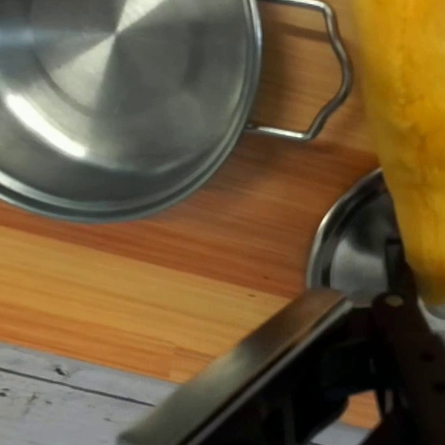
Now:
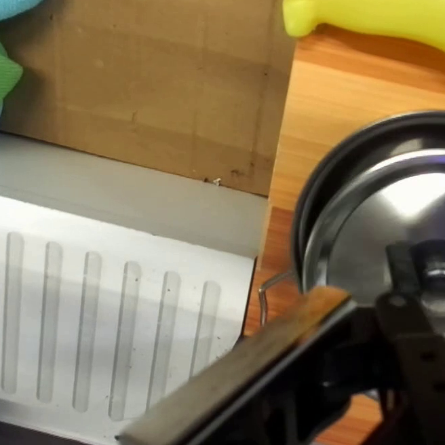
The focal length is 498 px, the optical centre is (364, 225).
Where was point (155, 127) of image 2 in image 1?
out of view
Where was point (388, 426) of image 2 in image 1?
on the gripper
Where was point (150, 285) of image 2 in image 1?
out of view
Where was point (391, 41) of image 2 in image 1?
out of view
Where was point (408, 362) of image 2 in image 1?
on the gripper
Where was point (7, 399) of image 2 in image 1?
out of view
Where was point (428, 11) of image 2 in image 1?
out of view
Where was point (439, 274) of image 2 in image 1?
moved
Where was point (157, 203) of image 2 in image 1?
out of view
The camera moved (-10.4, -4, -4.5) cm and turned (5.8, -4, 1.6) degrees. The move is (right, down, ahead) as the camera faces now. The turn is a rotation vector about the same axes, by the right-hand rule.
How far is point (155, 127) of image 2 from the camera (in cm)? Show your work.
Match in image 1: out of view, so can't triangulate
Estimated depth ≈ 33.5 cm
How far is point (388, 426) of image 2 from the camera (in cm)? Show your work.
Match in image 1: it moves with the camera, so can't triangulate
Estimated depth ≈ 8.1 cm
